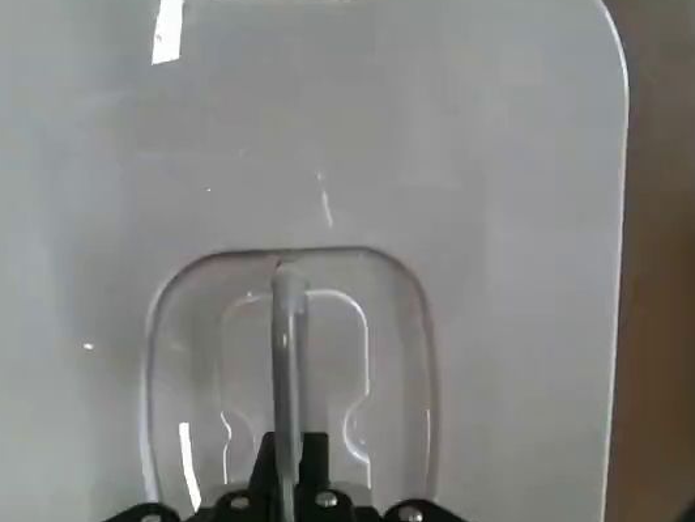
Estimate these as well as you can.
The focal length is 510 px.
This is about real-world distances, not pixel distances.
> How distant is pixel (314, 272) from pixel (63, 124)?
roughly 8.0 cm
> Tell me how far into the scene pixel (653, 360) sits, measured from the camera.
roughly 38.3 cm
> What's the depth of pixel (685, 1) in this frame?
roughly 34.9 cm
> What's the camera depth reading for pixel (136, 141)?
roughly 13.6 cm
> Estimate depth: pixel (48, 435).
roughly 14.1 cm
> how far pixel (136, 141) from pixel (48, 435)
roughly 8.8 cm
